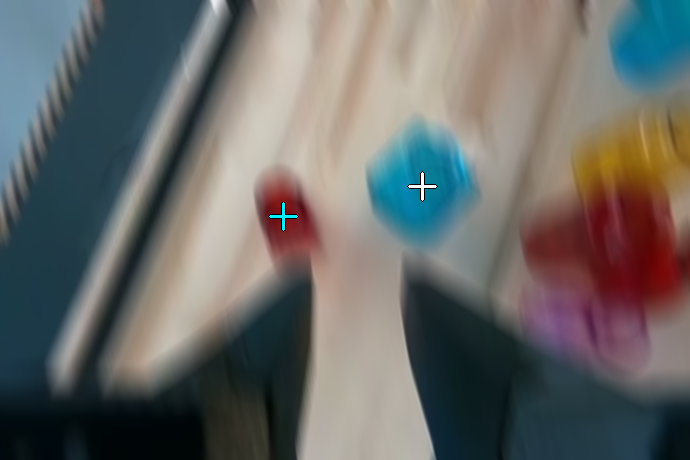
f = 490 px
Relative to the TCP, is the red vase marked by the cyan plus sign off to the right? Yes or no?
no

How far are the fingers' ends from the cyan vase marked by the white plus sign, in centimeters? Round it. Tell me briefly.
roughly 26 cm

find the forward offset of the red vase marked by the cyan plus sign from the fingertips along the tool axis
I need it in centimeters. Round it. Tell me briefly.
About 24 cm.

